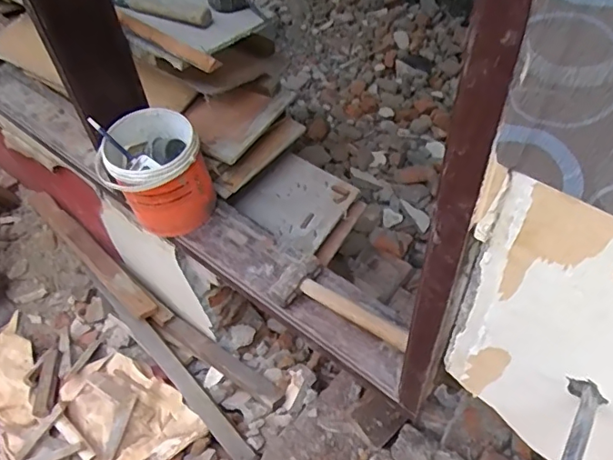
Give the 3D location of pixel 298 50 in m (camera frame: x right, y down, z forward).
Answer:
(-0.037, -0.856, 2.492)

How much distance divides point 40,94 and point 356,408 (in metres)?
1.21

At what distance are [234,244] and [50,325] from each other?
90.9 centimetres

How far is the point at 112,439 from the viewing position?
1375mm

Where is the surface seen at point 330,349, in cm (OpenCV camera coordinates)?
(4.2, 21.0, 91.9)

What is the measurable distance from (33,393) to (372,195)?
1189 mm

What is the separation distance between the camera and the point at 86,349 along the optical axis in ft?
5.41

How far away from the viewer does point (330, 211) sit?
1.22 metres

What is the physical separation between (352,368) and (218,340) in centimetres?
69.0

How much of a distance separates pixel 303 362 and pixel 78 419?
62.5 cm

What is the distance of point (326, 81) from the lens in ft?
7.58

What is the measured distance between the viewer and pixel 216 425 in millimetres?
1316

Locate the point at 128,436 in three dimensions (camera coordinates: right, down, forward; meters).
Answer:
(-0.469, 0.546, 1.379)

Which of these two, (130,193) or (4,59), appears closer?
(130,193)

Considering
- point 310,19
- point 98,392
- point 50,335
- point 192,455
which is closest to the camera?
point 192,455

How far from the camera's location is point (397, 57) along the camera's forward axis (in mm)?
2410

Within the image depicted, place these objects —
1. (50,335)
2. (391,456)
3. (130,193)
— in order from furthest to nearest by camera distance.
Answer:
(50,335) → (391,456) → (130,193)

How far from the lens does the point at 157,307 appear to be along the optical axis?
5.018 feet

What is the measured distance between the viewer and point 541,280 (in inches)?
17.74

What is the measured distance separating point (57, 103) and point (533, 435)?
1.39 metres

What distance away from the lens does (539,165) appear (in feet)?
1.24

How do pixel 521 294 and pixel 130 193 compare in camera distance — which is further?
pixel 130 193

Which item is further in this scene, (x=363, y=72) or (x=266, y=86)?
(x=363, y=72)
